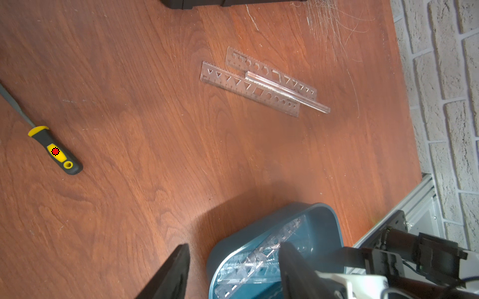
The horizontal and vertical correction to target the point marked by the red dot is 21.1 cm to the left and 0.1 cm up.
